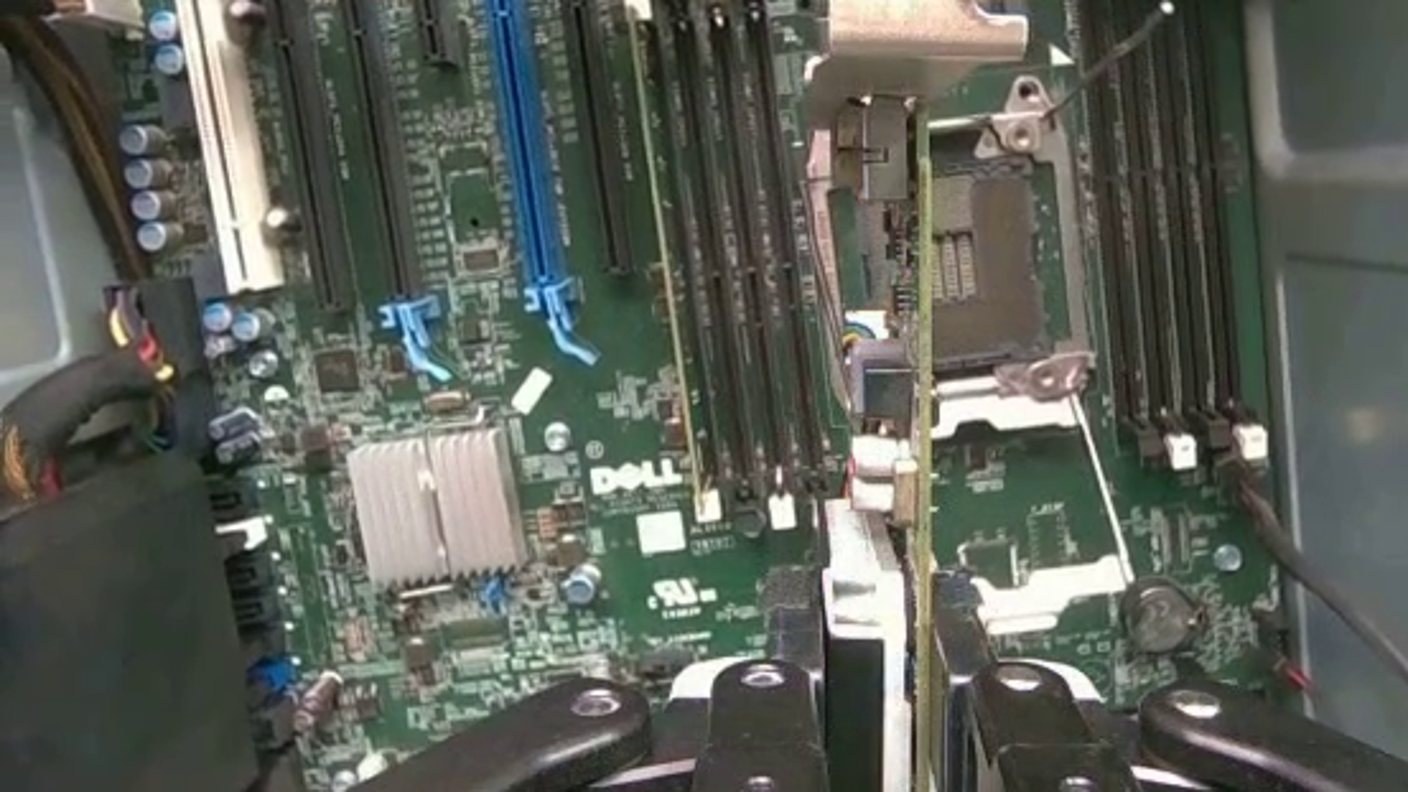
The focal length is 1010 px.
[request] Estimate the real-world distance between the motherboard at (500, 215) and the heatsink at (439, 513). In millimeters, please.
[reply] 88 mm
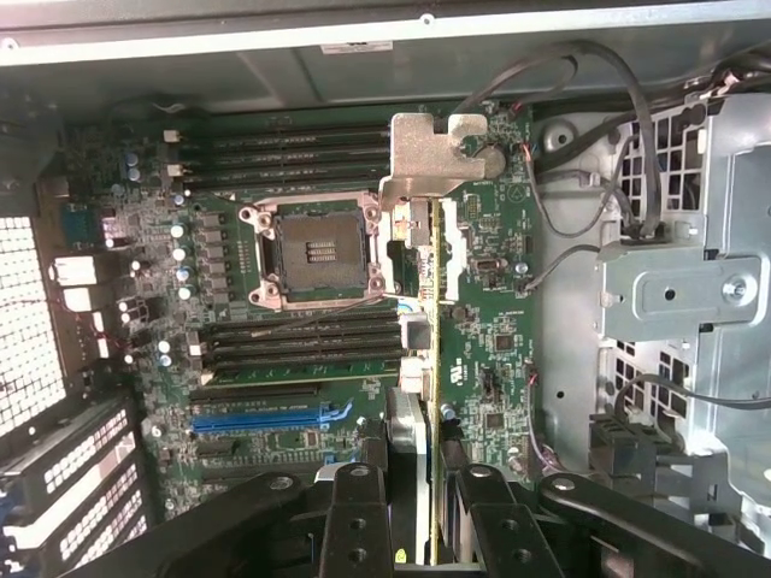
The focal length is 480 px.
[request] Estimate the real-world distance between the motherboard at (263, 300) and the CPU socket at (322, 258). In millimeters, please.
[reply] 49 mm
